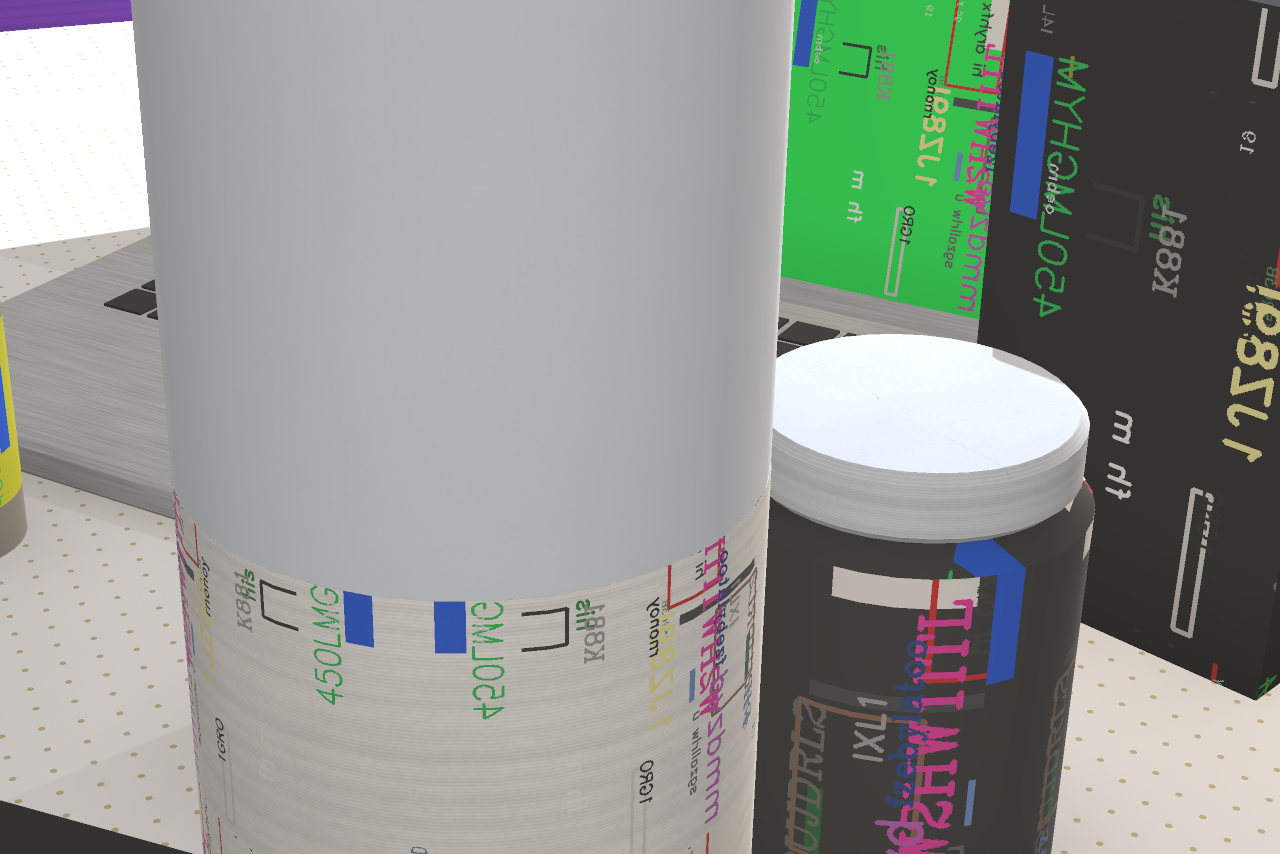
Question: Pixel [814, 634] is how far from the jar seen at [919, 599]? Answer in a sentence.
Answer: They're about 23 mm apart.

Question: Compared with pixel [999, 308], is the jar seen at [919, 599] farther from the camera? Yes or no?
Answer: no

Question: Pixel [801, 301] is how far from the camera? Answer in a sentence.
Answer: I'd estimate 742 mm.

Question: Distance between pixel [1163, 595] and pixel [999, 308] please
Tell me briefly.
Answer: Looks like 86 mm.

